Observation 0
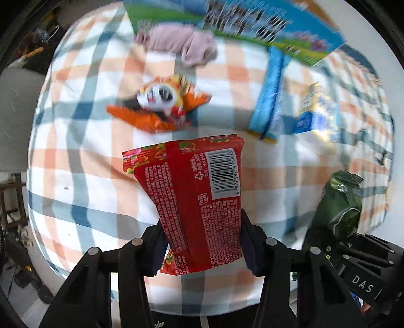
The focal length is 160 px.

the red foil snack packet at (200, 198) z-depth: 8.8 cm
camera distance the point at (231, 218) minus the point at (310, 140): -5.0 cm
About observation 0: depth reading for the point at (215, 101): 14.6 cm
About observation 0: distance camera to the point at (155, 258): 7.1 cm
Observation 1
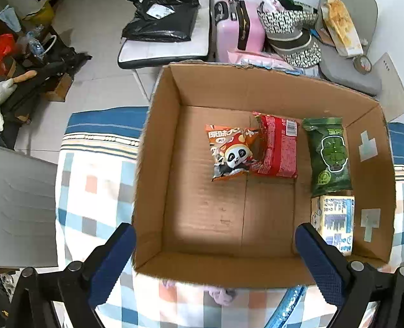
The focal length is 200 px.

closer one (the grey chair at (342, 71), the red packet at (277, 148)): The red packet
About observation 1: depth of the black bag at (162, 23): 72.9 cm
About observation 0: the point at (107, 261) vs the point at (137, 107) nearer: The point at (107, 261)
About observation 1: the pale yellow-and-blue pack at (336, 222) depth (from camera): 22.1 cm
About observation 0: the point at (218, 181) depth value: 8.7 cm
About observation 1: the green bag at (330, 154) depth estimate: 25.2 cm
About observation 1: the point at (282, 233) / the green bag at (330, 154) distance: 14.2 cm
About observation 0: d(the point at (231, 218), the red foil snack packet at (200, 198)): 2.6 cm
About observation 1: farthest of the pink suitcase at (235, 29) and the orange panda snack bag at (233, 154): The pink suitcase
